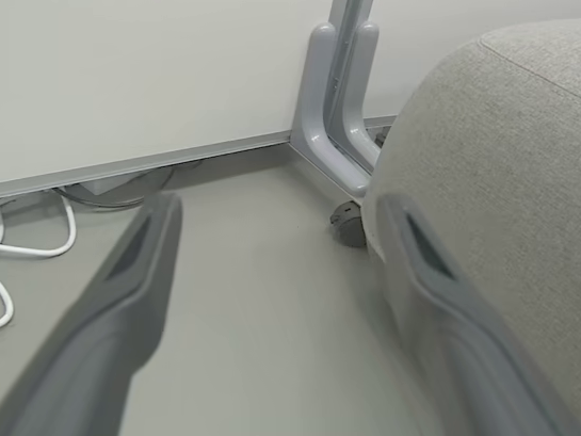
the surface at (518, 80) camera range - 38.2 centimeters
depth to the surface at (371, 18) - 70.4 centimeters
the surface at (320, 112) camera range - 74.8 centimeters
